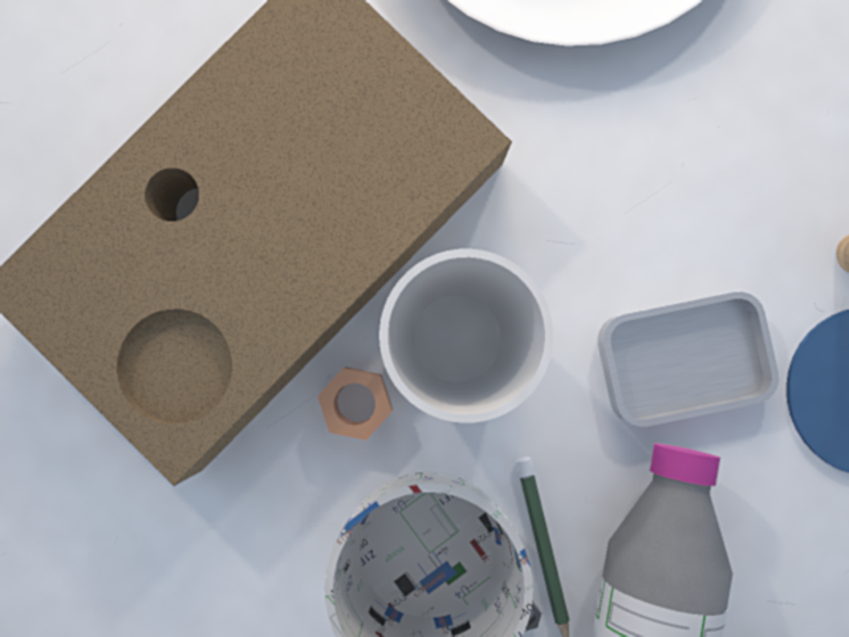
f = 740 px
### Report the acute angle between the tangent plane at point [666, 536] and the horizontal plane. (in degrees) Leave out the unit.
35

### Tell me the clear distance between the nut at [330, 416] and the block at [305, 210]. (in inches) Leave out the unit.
0.6

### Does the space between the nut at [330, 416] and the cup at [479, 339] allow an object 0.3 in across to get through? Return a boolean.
true

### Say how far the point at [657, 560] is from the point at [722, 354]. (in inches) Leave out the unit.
4.4

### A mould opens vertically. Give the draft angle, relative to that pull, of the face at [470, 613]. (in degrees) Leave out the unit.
11

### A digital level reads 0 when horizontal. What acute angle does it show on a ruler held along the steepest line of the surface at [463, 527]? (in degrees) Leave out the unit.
0

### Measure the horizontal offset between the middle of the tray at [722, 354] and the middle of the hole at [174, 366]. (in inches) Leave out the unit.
9.6

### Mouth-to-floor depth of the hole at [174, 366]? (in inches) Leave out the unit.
0.3

